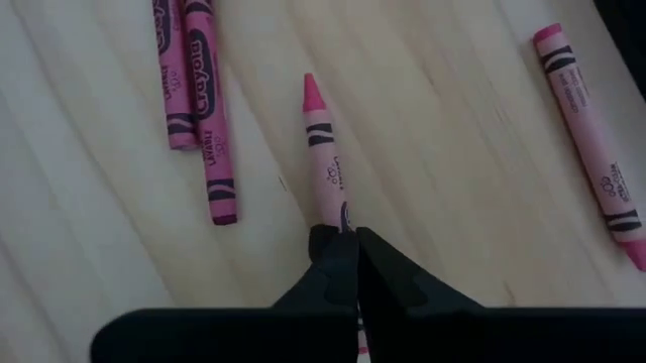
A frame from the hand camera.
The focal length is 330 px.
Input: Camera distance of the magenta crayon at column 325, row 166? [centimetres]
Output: 10.0
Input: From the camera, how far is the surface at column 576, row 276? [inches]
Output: 4.3
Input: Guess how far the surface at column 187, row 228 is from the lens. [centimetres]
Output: 10.2
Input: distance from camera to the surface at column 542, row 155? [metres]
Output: 0.109
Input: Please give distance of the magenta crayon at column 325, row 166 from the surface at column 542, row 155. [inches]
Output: 2.9
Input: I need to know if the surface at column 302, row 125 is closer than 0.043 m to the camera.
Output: no
